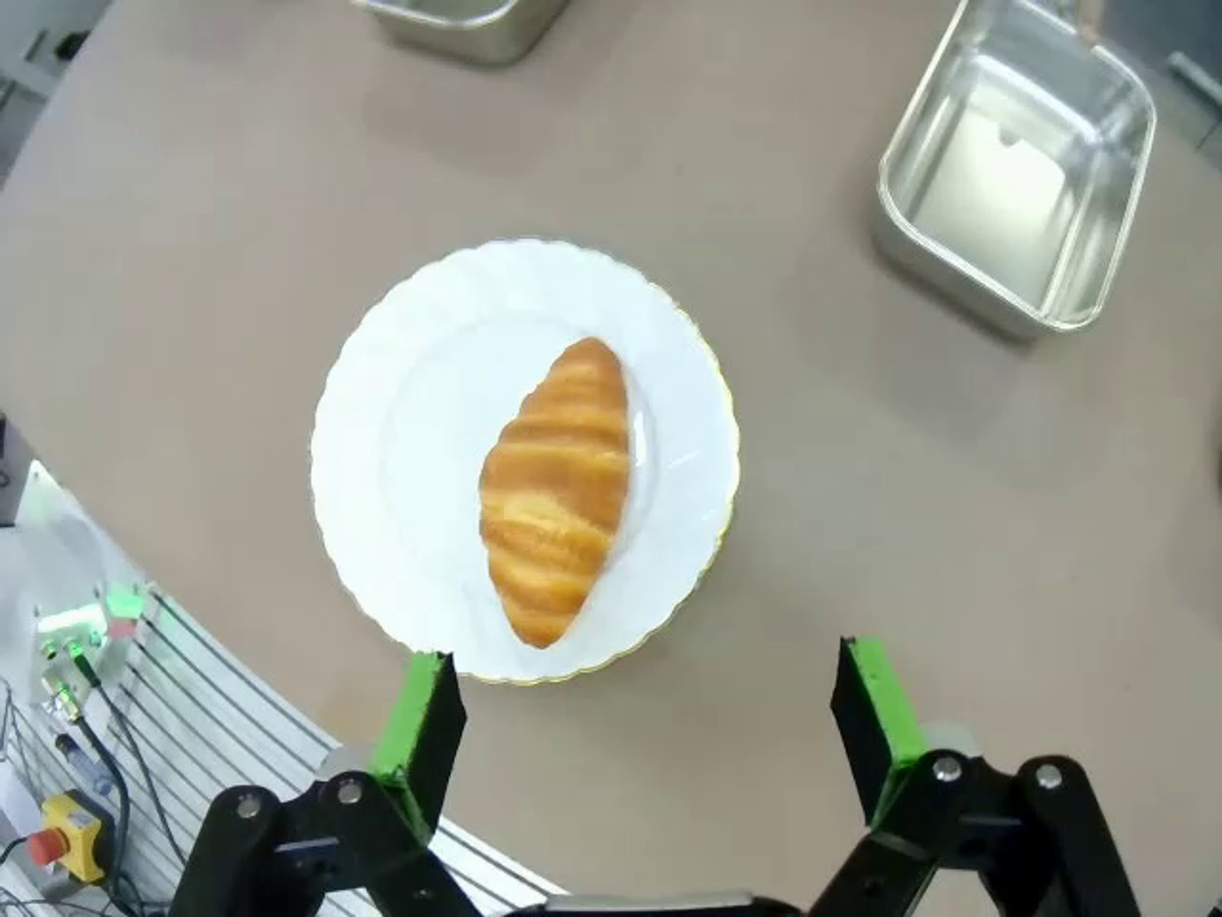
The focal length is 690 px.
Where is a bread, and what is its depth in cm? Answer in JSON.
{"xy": [554, 490], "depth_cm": 29.9}
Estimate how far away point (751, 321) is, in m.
0.339
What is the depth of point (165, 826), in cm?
49.1
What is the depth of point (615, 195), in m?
0.349
